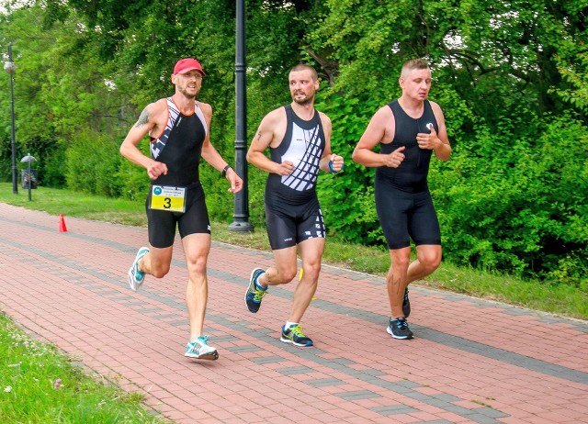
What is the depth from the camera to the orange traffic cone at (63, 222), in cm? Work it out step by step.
Edges: (60, 214), (64, 232)
Physical size across the view ≈ 34.6 cm
Size in the image = √((64 − 60)² + (232 − 214)²) = 18 px
Focal length ≈ 970 px
Distance = focal length × physical size / size in the image = 970 × 34.6 / 18 = 1864.6 cm
